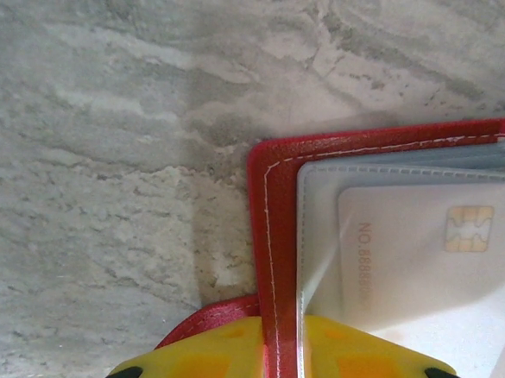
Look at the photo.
How do I reposition the tool tip sideways and up or down so it's aimed at the open holder at (275,224)? Use a full sentence.
=> Centering the claw on the open holder at (275,224) means moving it 0.2 cm left and 3.5 cm up.
Does reaching the card at (412,259) mean moving the hand left or right? Use a full sentence.
=> The card at (412,259) is positioned to the gripper's right.
Up or down, and how much, to bring the fingers in line with the card at (412,259) in the wrist camera picture? Use a full sentence.
=> According to the wrist camera, the card at (412,259) sits relative to the claw's center line at 2.3 cm up.
